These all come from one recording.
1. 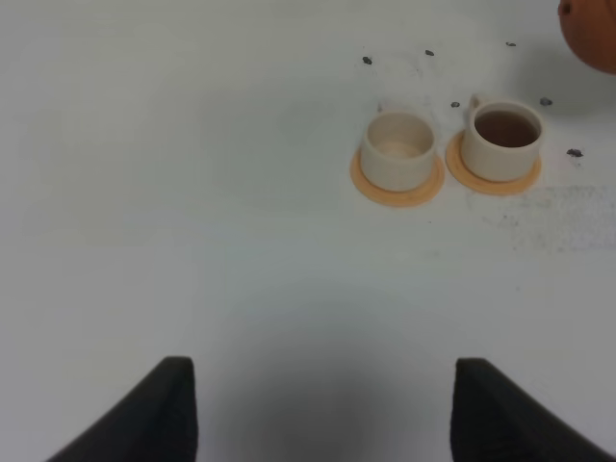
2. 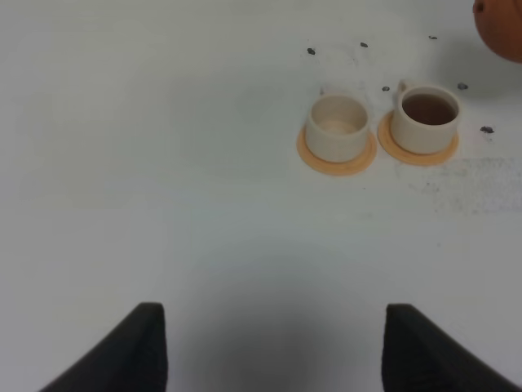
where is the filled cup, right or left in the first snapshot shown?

right

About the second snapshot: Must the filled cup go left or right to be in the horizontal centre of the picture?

left

